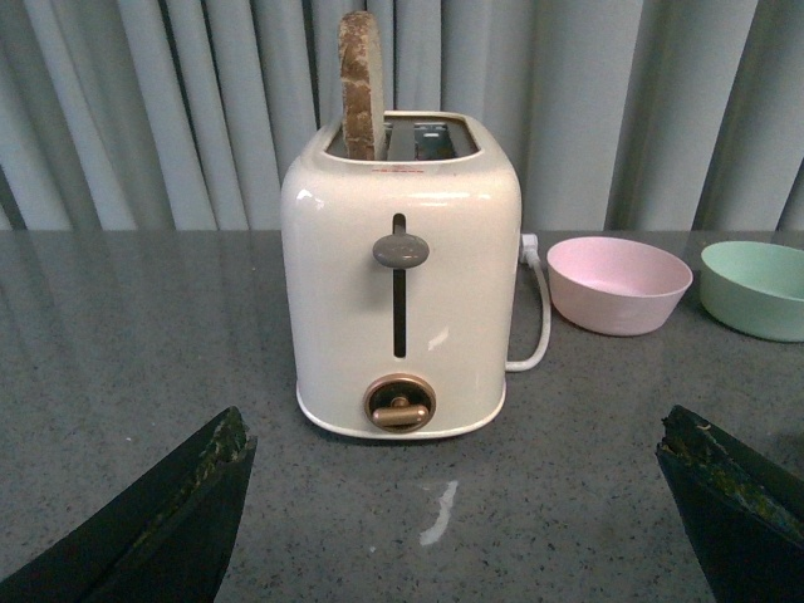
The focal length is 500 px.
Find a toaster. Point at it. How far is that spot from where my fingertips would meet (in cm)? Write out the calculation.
Where the fingertips would meet: at (445, 414), depth ≈ 10.2 cm
Toaster: at (400, 245), depth ≈ 20.9 cm
Forward = object depth - fingertip depth = 20.9 - 10.2 = 10.7 cm
Right of the fingertips ≈ -1.0 cm
Down from the fingertips ≈ -4.8 cm
Total distance = √(forward² + right² + down²) = √(10.7² + (-1.0)² + (-4.8)²) = 11.8 cm
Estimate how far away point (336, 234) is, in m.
0.231
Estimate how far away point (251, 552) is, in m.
0.240
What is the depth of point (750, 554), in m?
0.076
